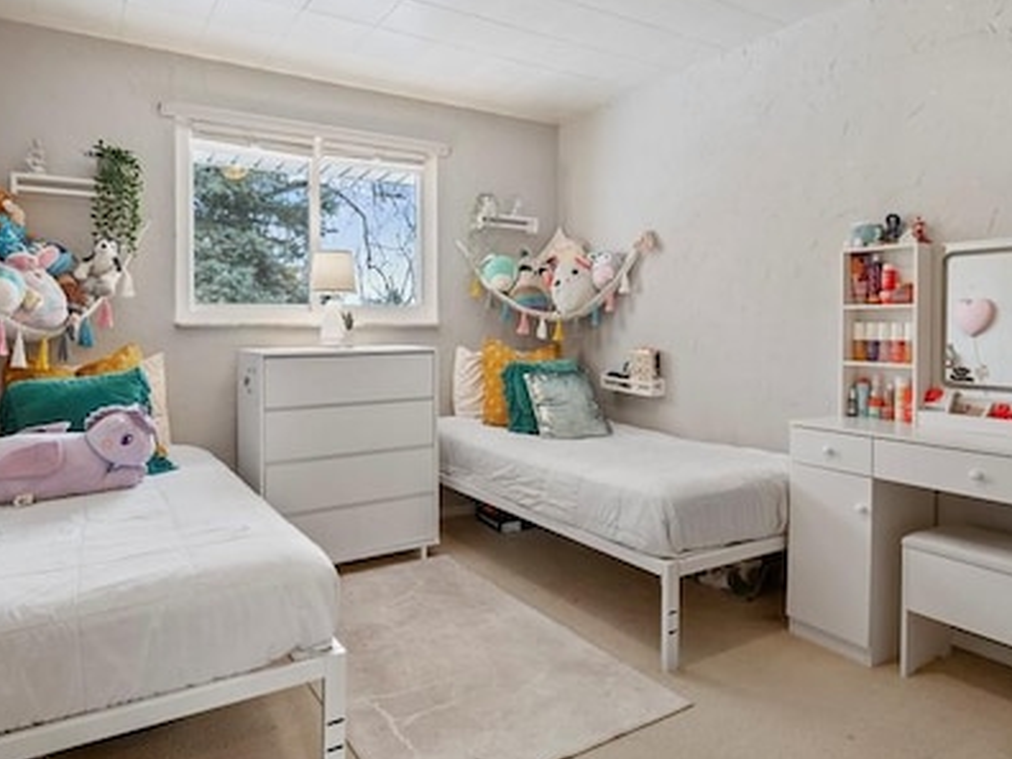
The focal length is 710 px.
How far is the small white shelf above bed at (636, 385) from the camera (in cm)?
392.5
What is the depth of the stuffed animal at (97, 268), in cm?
310.5
